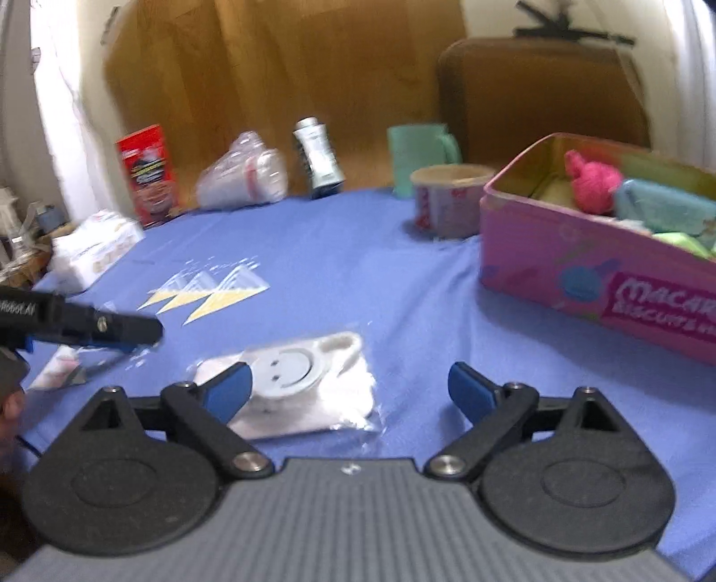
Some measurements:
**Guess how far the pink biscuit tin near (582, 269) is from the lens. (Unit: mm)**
163

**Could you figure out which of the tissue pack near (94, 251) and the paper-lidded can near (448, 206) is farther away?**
tissue pack

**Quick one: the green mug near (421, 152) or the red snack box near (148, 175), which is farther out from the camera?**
red snack box

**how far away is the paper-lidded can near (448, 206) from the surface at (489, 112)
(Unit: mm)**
253

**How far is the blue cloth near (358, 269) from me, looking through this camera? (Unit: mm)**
279

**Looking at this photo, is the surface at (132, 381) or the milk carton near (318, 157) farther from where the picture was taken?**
milk carton near (318, 157)

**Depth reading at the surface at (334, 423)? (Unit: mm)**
154

